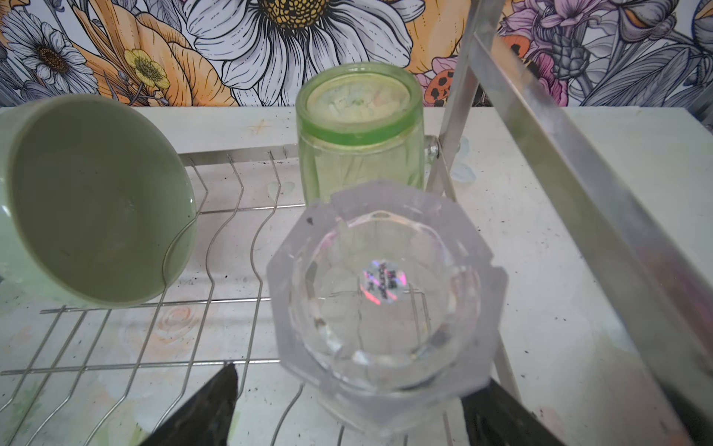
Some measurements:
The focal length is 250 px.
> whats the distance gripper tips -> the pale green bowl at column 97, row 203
About 19.2 cm
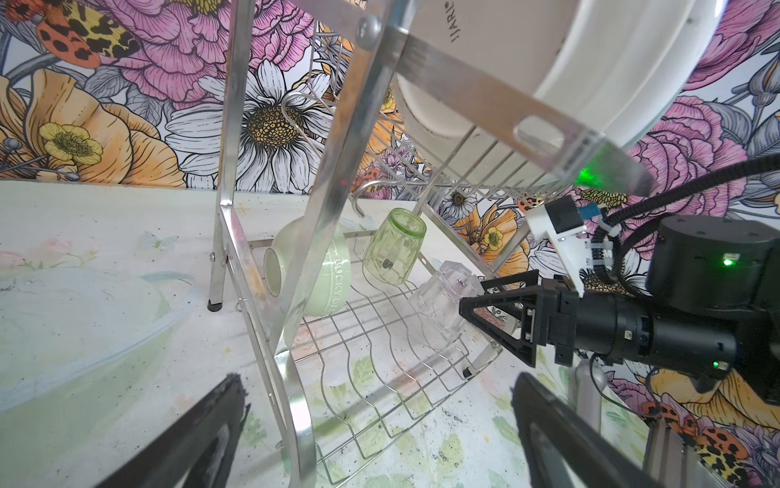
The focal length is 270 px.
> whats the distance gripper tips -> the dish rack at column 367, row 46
About 11.0 cm
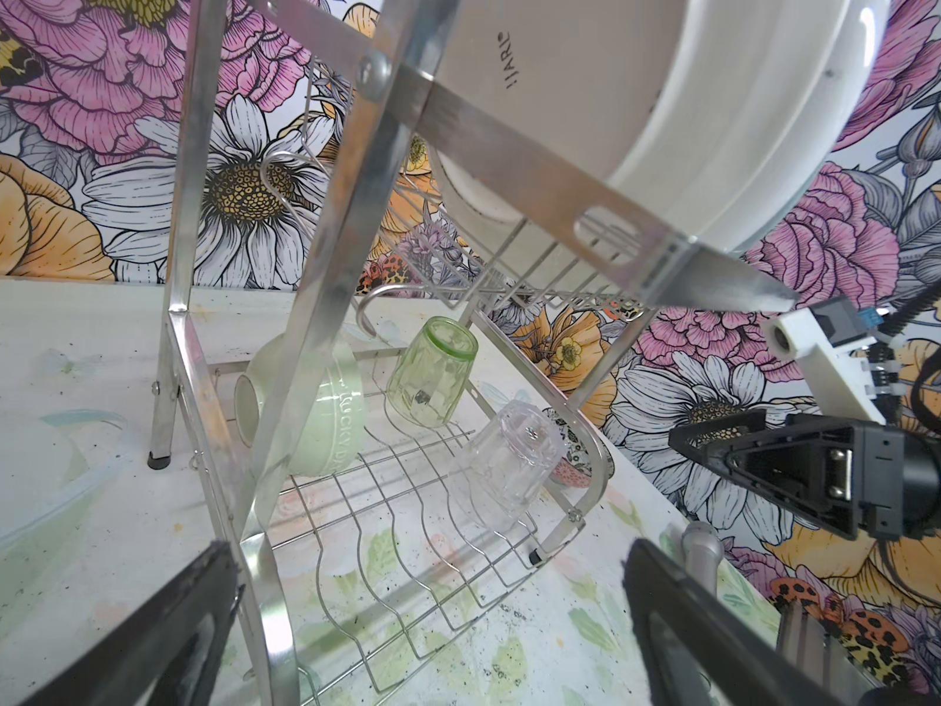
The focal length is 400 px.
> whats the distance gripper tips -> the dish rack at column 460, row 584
About 32.4 cm
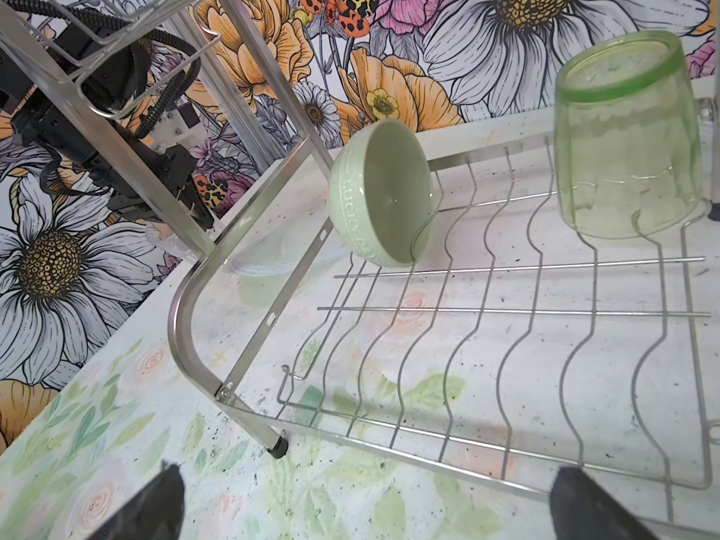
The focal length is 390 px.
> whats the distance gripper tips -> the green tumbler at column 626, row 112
About 22.2 cm
